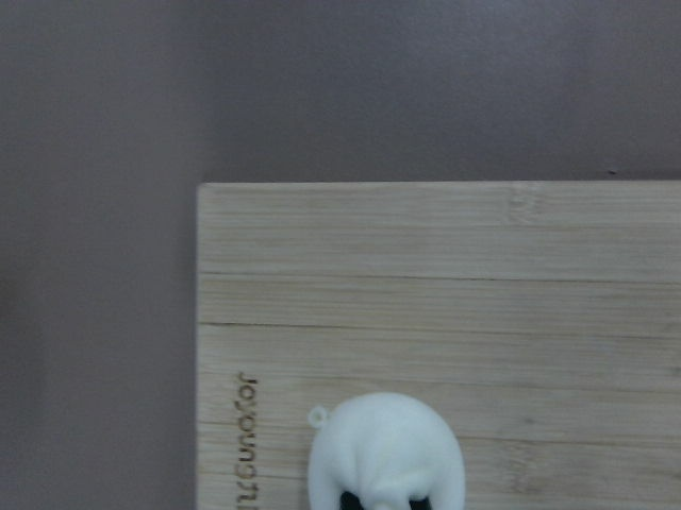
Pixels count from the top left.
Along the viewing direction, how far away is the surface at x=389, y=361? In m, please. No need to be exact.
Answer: 0.22 m
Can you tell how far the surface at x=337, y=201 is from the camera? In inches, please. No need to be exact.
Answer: 9 in
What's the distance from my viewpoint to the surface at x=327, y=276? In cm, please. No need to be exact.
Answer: 22 cm
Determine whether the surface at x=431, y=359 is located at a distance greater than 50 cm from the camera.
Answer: no
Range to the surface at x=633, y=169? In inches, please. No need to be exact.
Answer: 9 in
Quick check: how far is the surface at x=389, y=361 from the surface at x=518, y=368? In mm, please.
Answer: 54 mm
